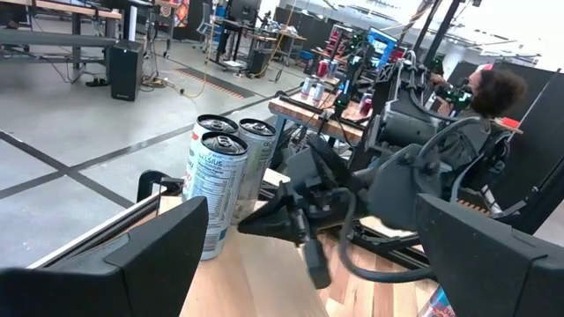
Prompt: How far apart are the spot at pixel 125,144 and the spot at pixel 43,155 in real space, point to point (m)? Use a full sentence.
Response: As the crow flies, the spot at pixel 125,144 to the spot at pixel 43,155 is 0.58 meters.

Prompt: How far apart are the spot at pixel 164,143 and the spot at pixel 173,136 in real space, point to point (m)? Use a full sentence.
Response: As the crow flies, the spot at pixel 164,143 to the spot at pixel 173,136 is 0.20 meters.

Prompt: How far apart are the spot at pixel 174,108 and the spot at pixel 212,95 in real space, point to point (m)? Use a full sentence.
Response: As the crow flies, the spot at pixel 174,108 to the spot at pixel 212,95 is 0.97 meters.

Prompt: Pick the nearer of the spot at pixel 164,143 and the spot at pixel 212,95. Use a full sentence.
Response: Of the two, the spot at pixel 164,143 and the spot at pixel 212,95, the one nearest the camera is the spot at pixel 164,143.

